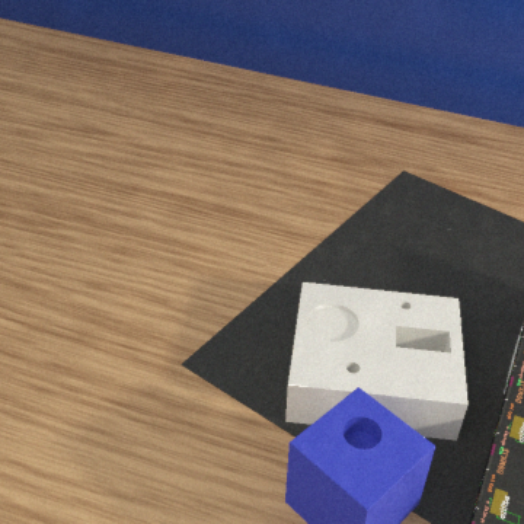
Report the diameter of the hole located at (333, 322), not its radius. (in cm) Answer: 4.0 cm
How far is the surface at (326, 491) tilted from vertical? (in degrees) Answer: 0°
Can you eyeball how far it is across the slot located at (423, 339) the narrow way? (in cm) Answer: 2.2 cm
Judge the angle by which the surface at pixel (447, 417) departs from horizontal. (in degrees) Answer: 90°
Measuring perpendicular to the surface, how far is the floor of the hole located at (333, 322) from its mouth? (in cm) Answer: 0.4 cm
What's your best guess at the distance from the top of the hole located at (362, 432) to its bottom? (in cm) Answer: 1.6 cm
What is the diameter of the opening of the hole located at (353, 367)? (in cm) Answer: 1.0 cm
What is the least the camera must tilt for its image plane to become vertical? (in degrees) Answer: 41°
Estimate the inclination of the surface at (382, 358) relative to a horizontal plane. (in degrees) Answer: 0°
